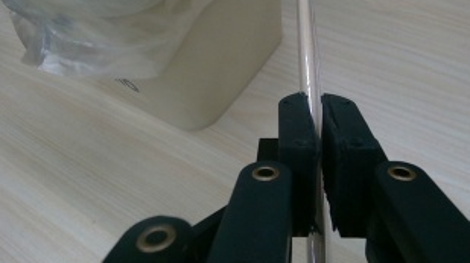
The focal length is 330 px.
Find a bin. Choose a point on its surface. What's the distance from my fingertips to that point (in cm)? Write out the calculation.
Where the fingertips would meet: at (311, 117), depth ≈ 11.2 cm
Bin: at (193, 23), depth ≈ 19.6 cm
Ahead = object depth − fingertip depth = 19.6 − 11.2 = 8.4 cm
Right of the fingertips ≈ -6.3 cm
Down from the fingertips ≈ -5.1 cm
Distance = √(ahead² + right² + down²) = √(8.4² + (-6.3)² + (-5.1)²) = 11.7 cm
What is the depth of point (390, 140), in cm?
25.6
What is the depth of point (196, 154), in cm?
26.0
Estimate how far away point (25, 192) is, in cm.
25.1
